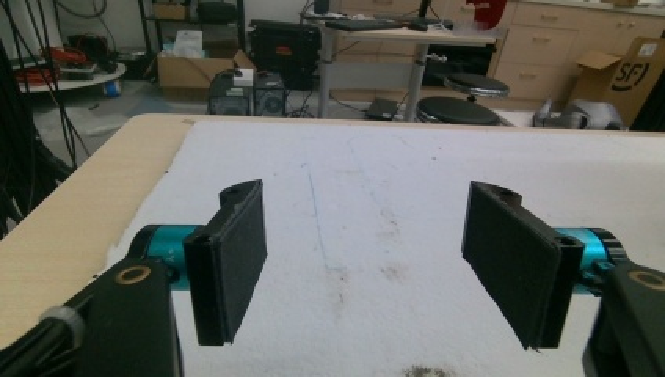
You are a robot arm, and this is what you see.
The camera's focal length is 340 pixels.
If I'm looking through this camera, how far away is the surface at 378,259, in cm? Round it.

Approx. 24 cm.

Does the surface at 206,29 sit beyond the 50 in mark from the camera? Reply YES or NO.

YES.

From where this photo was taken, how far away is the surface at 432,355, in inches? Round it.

Approx. 7 in.

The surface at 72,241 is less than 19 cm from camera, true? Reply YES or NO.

NO.

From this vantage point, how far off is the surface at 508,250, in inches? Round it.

Approx. 3 in.

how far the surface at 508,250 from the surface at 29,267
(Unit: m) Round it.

Approx. 0.29 m.

